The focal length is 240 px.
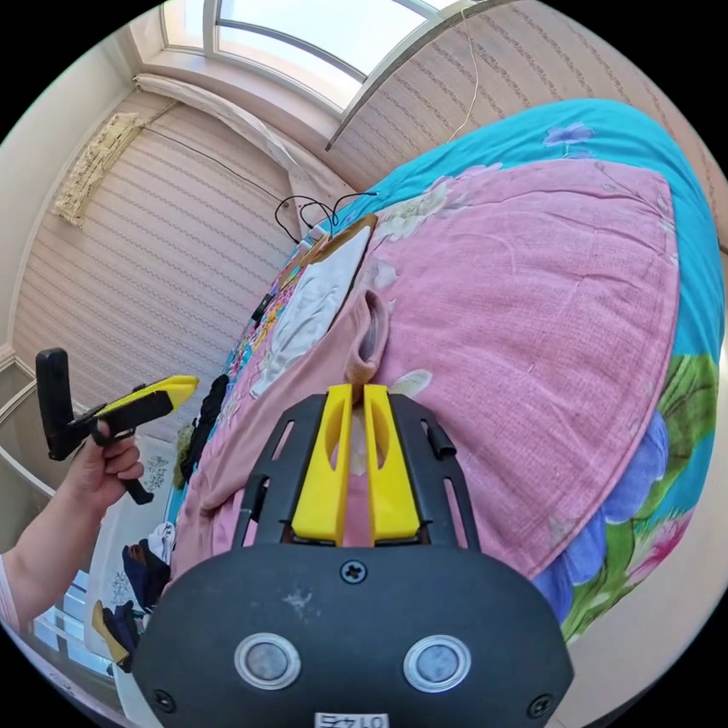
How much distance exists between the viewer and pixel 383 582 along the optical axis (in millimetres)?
37

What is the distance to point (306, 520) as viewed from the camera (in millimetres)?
56

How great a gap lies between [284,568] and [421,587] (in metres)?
0.031

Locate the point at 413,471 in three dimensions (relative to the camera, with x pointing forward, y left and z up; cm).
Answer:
(7.2, -1.7, -3.5)

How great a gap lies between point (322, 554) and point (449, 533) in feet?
0.114

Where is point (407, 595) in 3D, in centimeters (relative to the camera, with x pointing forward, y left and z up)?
(3.4, -1.0, -4.8)

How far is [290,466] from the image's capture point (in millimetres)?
71

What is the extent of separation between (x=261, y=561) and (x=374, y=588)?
0.087 ft

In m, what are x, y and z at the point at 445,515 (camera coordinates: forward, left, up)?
(0.057, -0.024, -0.043)

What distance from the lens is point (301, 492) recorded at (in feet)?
0.212

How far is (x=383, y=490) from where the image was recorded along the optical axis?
0.067 meters

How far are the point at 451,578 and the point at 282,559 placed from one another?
0.128 feet

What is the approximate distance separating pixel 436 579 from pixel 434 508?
0.023 metres

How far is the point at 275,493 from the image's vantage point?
62 millimetres

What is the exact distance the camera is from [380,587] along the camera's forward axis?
36 millimetres

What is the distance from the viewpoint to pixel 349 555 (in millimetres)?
43

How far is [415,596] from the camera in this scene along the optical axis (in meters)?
0.034
